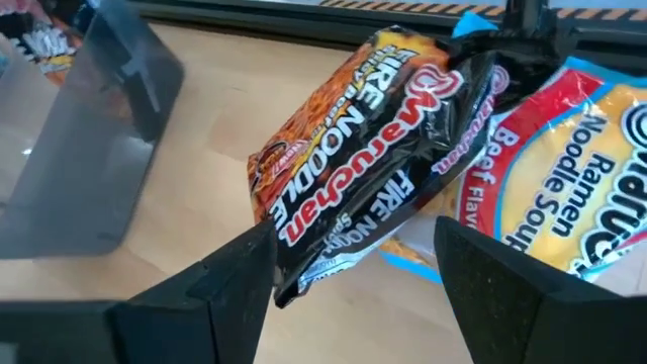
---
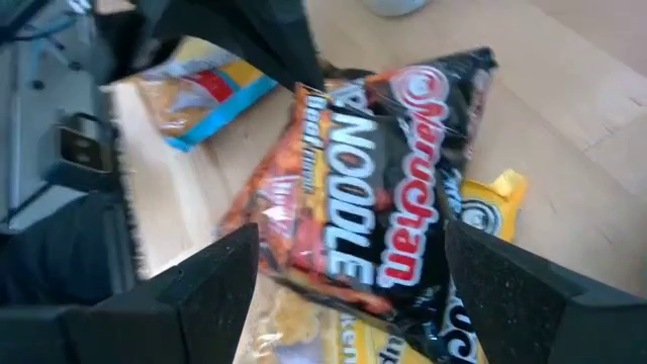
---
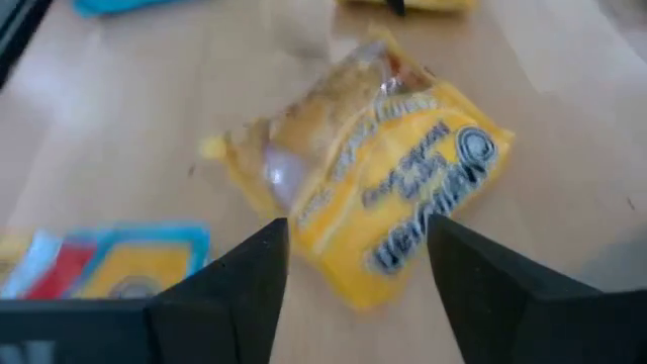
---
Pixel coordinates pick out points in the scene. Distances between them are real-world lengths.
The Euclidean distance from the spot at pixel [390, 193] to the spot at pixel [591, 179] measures 0.14 m.
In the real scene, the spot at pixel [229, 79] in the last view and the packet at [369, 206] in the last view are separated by 0.15 m, point to point.
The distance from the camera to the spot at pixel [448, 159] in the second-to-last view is 0.13 m.
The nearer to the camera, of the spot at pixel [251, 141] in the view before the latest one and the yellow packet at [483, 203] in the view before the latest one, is the yellow packet at [483, 203] in the view before the latest one.
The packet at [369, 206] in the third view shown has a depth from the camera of 0.15 m.
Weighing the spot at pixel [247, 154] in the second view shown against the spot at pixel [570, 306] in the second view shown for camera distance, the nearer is the spot at pixel [570, 306] in the second view shown.
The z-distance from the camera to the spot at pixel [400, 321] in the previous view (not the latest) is 0.12 m.
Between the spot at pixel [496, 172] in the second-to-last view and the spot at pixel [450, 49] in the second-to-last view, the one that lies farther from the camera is the spot at pixel [450, 49] in the second-to-last view.
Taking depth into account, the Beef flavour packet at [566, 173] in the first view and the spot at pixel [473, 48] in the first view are 0.06 m apart.
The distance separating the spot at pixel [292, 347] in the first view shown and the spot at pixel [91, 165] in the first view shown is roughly 0.18 m.
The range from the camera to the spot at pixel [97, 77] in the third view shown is 0.24 m.
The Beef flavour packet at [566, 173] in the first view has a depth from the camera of 0.13 m.
